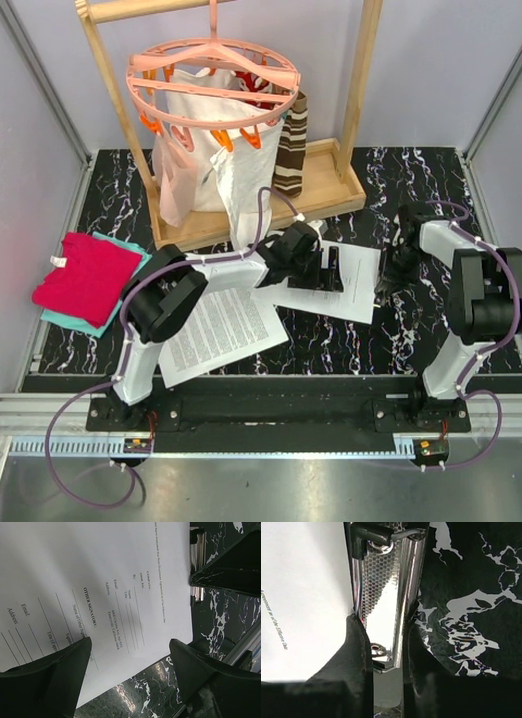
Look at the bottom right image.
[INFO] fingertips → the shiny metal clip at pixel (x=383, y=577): 32 millimeters.
